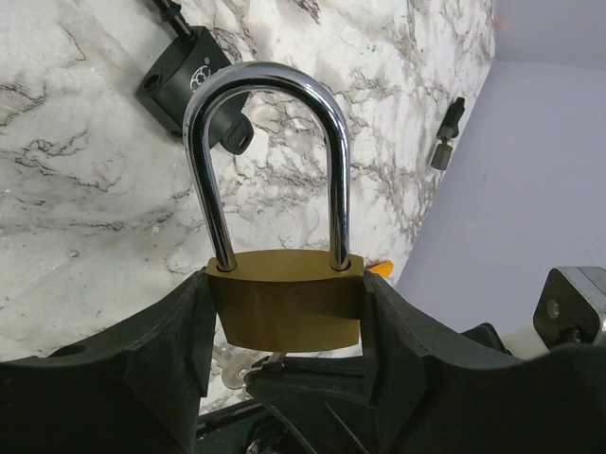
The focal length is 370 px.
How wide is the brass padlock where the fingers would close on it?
about 4.5 cm

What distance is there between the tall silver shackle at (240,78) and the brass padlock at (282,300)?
about 7.1 cm

